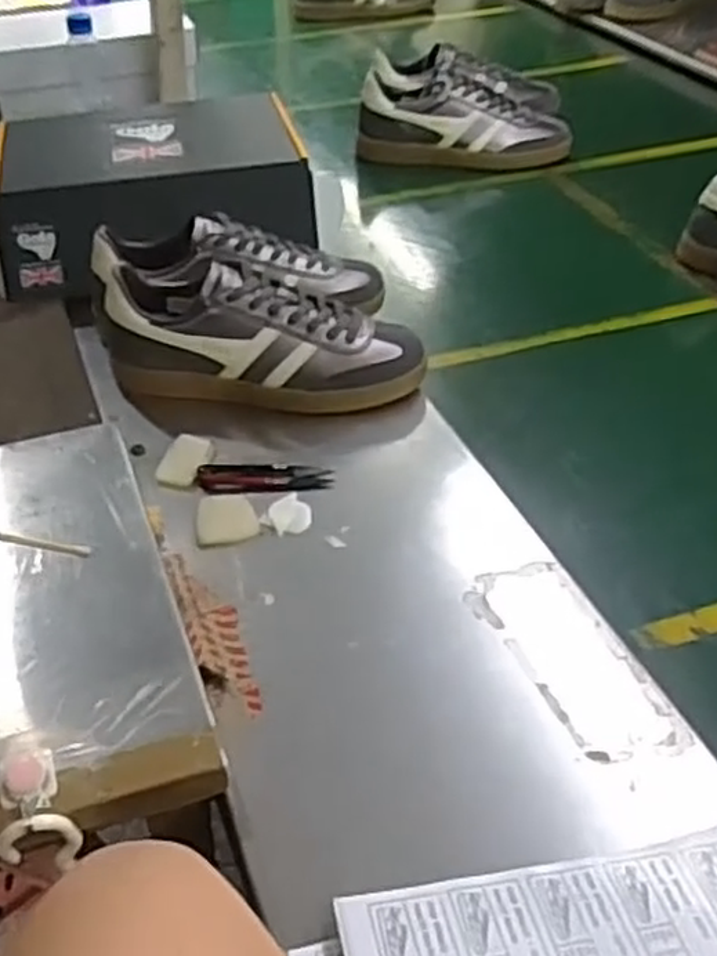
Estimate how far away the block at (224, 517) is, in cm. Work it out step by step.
Edge pixels: (194, 521), (260, 522)
True size across the line of sight ≈ 4.8 cm
Apparent size = √((260 − 194)² + (522 − 521)²) = 66 px
Focal length ≈ 930 px
Depth = focal length × true size ÷ apparent size = 930 × 4.8 ÷ 66 = 67.6 cm
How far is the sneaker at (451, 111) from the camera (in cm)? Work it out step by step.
Edge pixels: (358, 111), (572, 132)
True size across the line of sight ≈ 28.8 cm
Apparent size = √((572 − 358)² + (132 − 111)²) = 215 px
Depth = focal length × true size ÷ apparent size = 930 × 28.8 ÷ 215 = 124.6 cm
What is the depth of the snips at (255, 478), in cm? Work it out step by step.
Edge pixels: (192, 479), (334, 479)
True size across the line of sight ≈ 10.8 cm
Apparent size = 334 − 192 = 142 px
Depth = focal length × true size ÷ apparent size = 930 × 10.8 ÷ 142 = 70.7 cm
